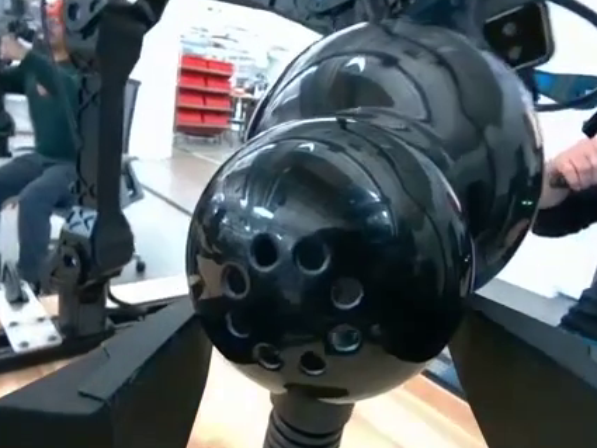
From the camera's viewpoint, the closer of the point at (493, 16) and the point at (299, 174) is the point at (299, 174).
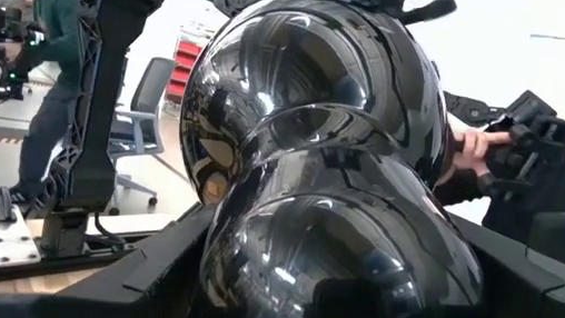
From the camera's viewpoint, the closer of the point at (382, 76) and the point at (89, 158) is the point at (382, 76).
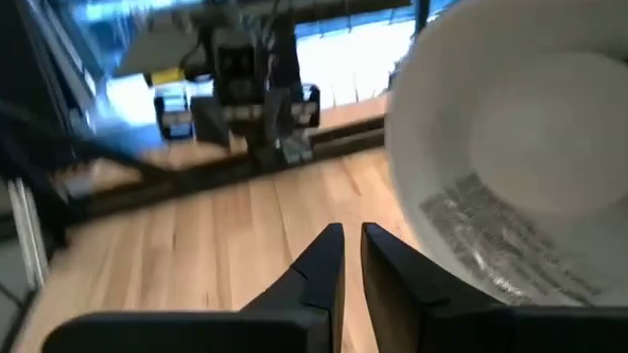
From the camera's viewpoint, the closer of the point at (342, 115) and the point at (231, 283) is the point at (231, 283).
